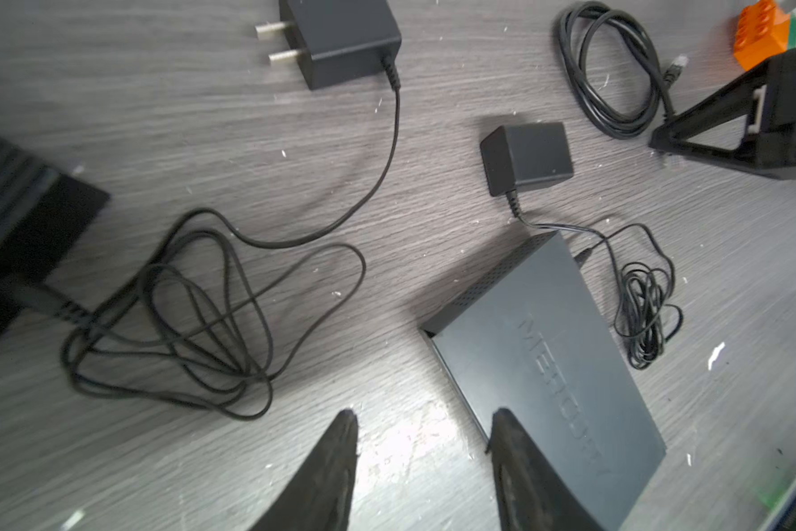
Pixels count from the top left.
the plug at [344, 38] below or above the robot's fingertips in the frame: above
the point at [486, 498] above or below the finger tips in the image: below
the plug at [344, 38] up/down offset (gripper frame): up by 11.0 cm
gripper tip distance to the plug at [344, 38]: 15.8 cm
